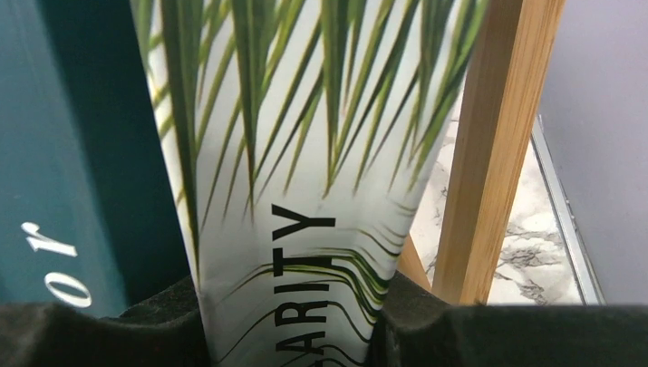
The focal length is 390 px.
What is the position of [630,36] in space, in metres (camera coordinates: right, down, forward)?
(0.223, -0.107, 0.285)

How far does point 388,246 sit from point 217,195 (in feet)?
0.101

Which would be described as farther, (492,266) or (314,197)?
(492,266)

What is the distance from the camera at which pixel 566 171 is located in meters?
0.360

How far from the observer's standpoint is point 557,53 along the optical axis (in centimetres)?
35.9

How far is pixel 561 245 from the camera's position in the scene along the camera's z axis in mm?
323

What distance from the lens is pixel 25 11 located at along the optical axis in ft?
0.215

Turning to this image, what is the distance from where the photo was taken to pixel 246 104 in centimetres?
5.6

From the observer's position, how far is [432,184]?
0.334 m

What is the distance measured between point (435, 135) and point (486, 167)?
0.073m

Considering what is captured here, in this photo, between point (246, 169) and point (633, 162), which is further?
point (633, 162)

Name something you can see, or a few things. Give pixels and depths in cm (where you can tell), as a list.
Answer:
- palm-leaf book (294, 146): 5.9 cm
- teal book (24, 146)

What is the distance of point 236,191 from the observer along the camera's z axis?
62mm

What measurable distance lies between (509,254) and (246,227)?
30.5cm

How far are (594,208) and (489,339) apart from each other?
0.369m

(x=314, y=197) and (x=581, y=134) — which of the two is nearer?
(x=314, y=197)

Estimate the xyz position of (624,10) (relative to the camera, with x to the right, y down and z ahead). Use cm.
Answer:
(22.0, -12.7, 28.7)

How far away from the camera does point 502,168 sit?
0.405 ft
